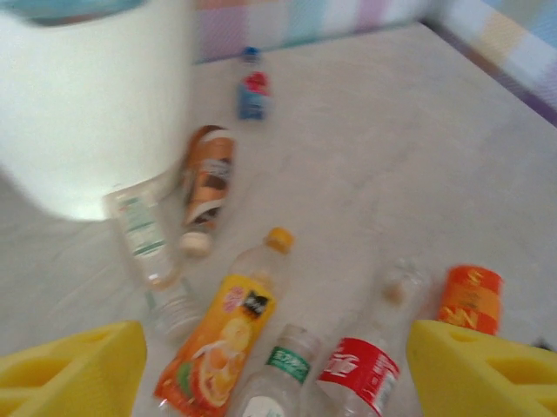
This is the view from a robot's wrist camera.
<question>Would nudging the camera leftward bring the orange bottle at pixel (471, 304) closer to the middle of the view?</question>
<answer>No.</answer>
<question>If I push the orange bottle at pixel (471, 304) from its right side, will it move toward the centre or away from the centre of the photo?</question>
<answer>Toward the centre.</answer>
